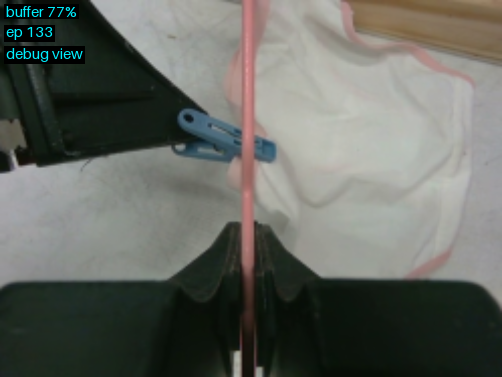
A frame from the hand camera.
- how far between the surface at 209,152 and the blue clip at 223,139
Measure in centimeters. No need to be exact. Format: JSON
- {"result_cm": 3}
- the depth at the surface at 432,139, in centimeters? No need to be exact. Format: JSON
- {"result_cm": 26}
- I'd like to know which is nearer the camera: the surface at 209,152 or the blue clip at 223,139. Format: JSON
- {"result": "blue clip at 223,139"}
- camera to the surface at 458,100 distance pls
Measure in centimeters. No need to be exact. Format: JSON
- {"result_cm": 26}
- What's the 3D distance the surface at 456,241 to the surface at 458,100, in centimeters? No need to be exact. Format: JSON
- {"result_cm": 12}
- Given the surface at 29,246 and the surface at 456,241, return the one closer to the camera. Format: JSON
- {"result": "surface at 456,241"}
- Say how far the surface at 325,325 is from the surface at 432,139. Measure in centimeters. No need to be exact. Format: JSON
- {"result_cm": 27}
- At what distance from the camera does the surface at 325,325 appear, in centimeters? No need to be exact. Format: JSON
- {"result_cm": 3}
